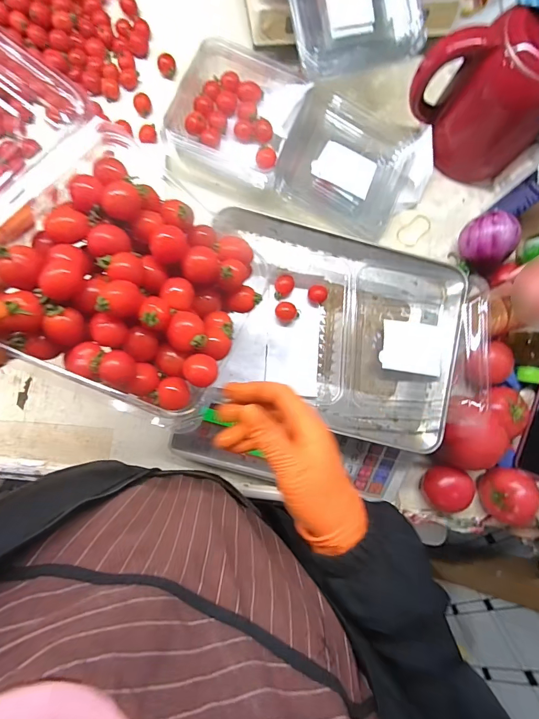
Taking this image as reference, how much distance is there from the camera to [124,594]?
0.185 meters

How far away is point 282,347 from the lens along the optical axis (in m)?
0.442

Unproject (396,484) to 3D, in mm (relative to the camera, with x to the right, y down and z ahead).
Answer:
(167, 163, 490)

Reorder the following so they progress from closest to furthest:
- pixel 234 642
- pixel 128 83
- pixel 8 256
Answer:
pixel 234 642 → pixel 8 256 → pixel 128 83

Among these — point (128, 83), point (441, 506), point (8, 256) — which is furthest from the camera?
point (128, 83)

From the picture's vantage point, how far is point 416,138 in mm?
535

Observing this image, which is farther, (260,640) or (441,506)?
(441,506)

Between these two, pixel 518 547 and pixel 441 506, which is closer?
pixel 441 506

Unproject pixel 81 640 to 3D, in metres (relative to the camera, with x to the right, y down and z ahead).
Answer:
(-0.078, 0.117, 0.155)

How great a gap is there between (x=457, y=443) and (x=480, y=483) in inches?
4.12

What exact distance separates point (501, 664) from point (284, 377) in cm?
63.1

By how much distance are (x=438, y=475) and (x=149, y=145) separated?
634mm

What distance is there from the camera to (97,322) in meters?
0.244

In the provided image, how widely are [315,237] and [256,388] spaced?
0.254m

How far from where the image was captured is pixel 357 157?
0.558 m

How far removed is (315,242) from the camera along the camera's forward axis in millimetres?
468

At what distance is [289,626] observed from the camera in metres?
0.210

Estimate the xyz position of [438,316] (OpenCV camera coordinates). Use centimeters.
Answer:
(21.2, -5.4, 47.1)

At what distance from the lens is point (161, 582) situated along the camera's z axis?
0.661 feet

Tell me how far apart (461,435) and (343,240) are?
0.947 ft

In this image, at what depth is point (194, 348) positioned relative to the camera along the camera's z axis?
0.850ft

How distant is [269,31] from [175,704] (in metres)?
0.748

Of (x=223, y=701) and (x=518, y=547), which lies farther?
(x=518, y=547)
